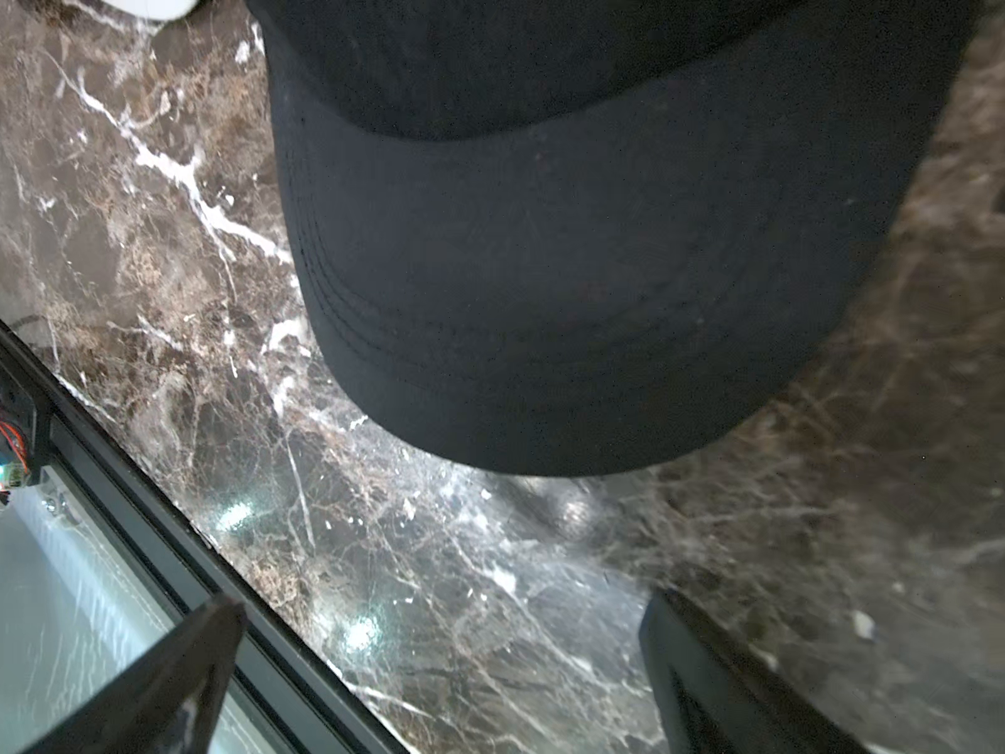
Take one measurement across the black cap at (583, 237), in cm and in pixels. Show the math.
Physical span ≈ 16.9 cm
Opposite edges: (289, 237), (882, 237)
Apparent span = 882 − 289 = 593 px
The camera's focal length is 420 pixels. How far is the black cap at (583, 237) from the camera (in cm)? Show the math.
Depth = focal length × physical span ÷ apparent span = 420 × 16.9 ÷ 593 = 12.0 cm
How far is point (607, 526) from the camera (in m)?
0.12
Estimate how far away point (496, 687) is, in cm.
14.5
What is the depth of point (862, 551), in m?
0.10
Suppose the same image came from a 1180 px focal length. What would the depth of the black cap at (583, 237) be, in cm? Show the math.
Depth = focal length × physical span ÷ apparent span = 1180 × 16.9 ÷ 593 = 33.6 cm
